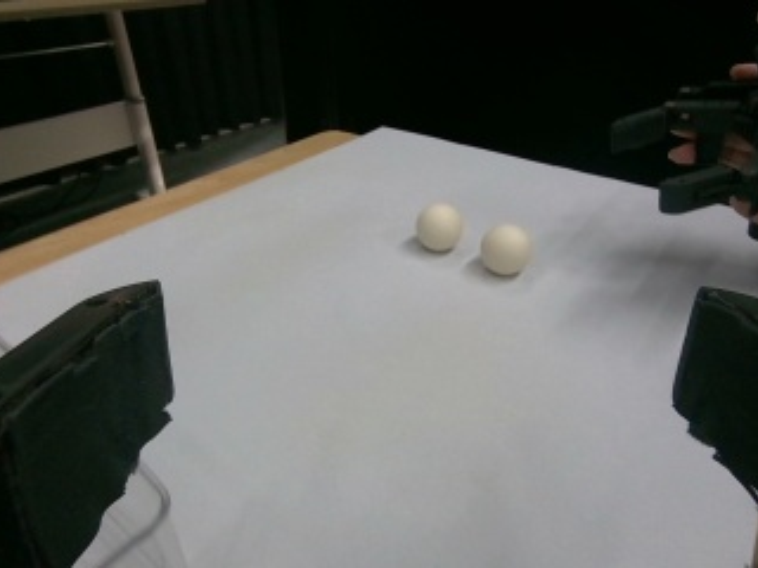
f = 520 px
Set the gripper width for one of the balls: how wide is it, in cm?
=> ~4.0 centimeters
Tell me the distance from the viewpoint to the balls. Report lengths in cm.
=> ~42.6 centimeters
